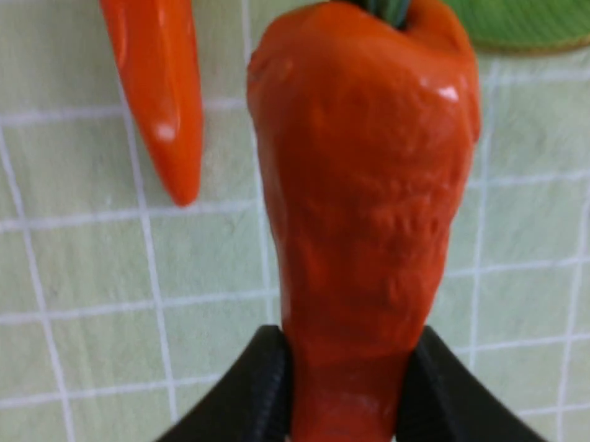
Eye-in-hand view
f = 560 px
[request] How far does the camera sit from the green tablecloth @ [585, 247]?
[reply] about 24.8 centimeters
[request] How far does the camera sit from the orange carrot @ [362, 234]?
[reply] about 8.7 centimeters
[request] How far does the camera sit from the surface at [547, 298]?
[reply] about 25.6 centimeters
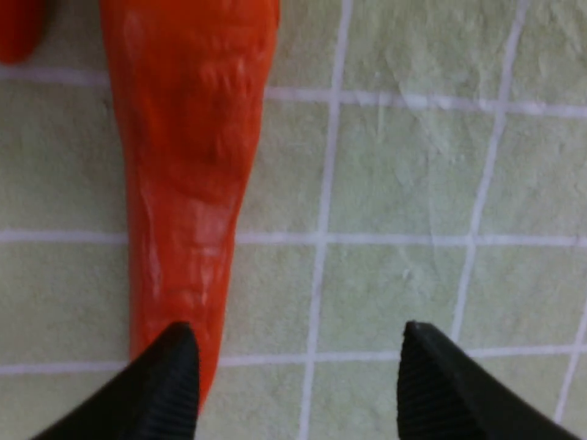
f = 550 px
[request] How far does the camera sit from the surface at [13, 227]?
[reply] about 14.0 centimeters
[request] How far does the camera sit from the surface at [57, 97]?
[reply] about 13.2 centimeters
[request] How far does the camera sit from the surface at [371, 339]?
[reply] about 17.4 centimeters
